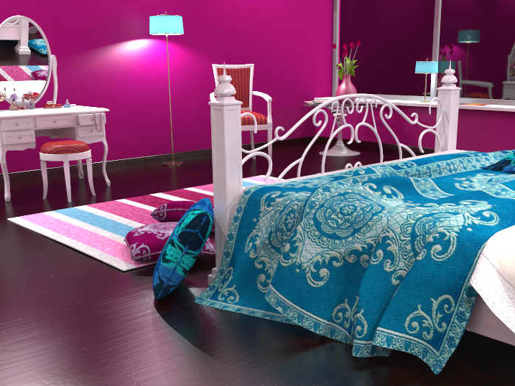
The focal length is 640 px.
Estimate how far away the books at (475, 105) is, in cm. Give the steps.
Edges: (459, 104), (488, 105)
Physical size ≈ 28.2 cm
Apparent size = sqrt((488 - 459)^2 + (105 - 104)^2) = 29 px
Depth = focal length * physical size / apparent size = 640 * 28.2 / 29 = 622.3 cm
